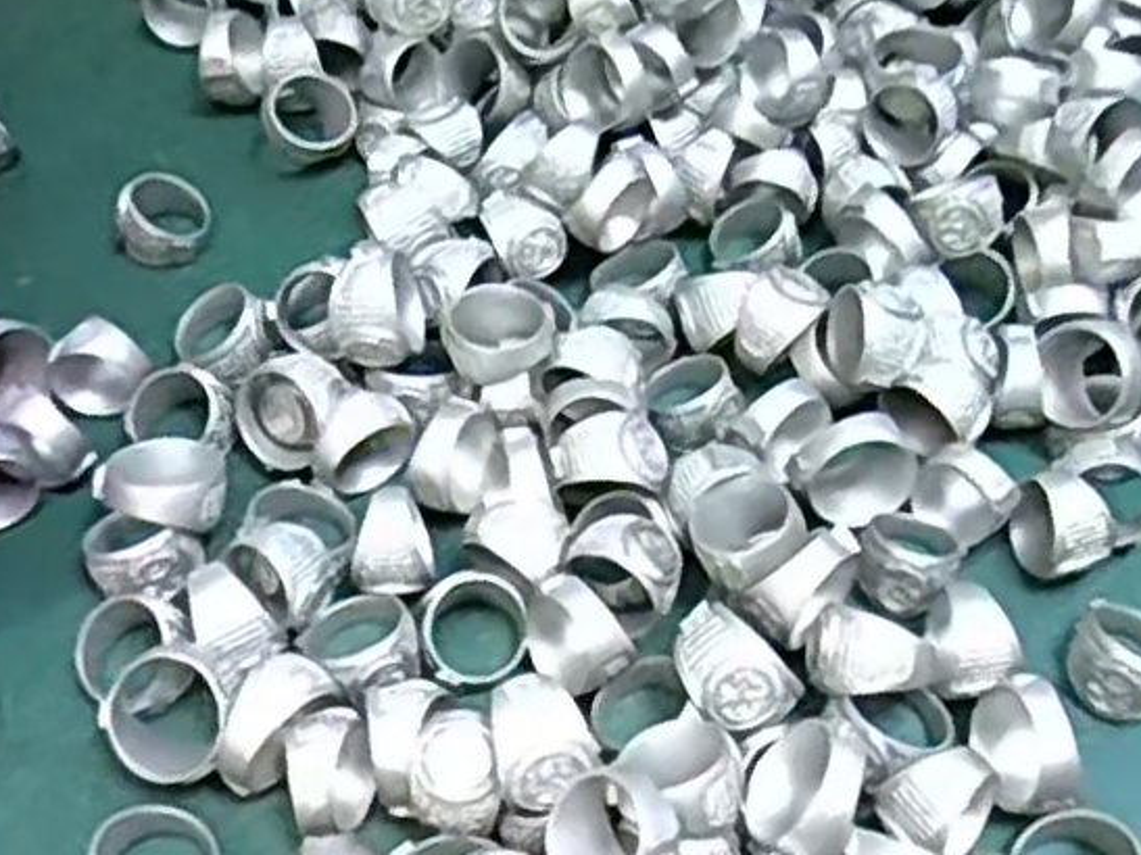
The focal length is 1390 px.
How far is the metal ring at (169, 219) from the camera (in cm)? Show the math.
Endpoints: (113, 219), (212, 219)
Physical size ~ 2.7 cm
Size in pixels = 212 - 113 = 99 px
Distance from the camera = focal length * physical size / size in pixels = 1390 * 2.7 / 99 = 37.9 cm
